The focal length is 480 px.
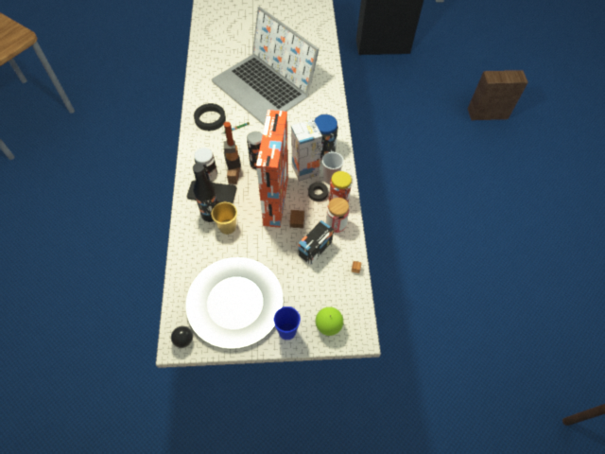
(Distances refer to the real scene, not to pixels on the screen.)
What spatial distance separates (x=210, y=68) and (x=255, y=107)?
0.909 feet

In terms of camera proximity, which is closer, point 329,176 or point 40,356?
point 329,176

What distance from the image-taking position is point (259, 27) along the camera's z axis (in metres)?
1.735

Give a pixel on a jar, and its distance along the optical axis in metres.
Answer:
(207, 162), 1.455 metres

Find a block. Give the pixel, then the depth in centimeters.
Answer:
[297,218], 144.2 centimeters

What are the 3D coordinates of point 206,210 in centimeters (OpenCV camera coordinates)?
(-28.1, -4.8, 140.1)

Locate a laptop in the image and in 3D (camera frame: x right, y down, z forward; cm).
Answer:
[271, 70], at (-11.5, -58.3, 178.6)

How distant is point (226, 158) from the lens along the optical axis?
58.09 inches

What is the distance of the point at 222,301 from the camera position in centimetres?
132.4

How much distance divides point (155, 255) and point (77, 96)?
43.40 inches

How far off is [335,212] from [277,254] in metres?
0.212

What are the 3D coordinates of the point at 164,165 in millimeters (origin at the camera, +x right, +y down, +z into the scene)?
(-674, -297, 2332)

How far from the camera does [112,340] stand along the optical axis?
1.889 m

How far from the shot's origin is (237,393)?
1.792 meters

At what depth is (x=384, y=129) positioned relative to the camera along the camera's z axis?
2.476m

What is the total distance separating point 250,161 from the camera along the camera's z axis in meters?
1.539

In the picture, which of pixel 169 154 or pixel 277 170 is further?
pixel 169 154

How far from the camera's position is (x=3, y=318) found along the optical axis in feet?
6.325

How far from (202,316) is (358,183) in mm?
1221

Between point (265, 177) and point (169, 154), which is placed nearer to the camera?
point (265, 177)
